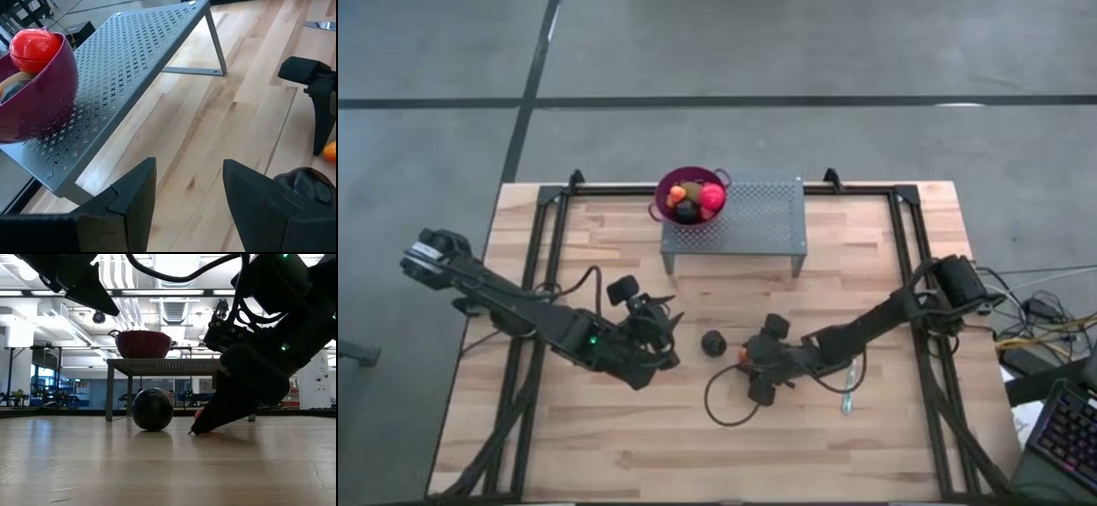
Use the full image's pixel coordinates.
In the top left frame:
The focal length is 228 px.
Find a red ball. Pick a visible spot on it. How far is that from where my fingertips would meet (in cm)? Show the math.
Where the fingertips would meet: pixel (190, 167), depth ≈ 11.0 cm
Red ball: pixel (35, 48), depth ≈ 24.0 cm
Ahead = object depth − fingertip depth = 24.0 − 11.0 = 13.0 cm
Right of the fingertips ≈ -15.3 cm
Down from the fingertips ≈ -10.5 cm
Straight-line distance = √(ahead² + right² + down²) = √(13.0² + (-15.3)² + (-10.5)²) = 22.7 cm
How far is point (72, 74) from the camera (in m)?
0.233
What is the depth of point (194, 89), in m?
0.423
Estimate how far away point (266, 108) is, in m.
0.333
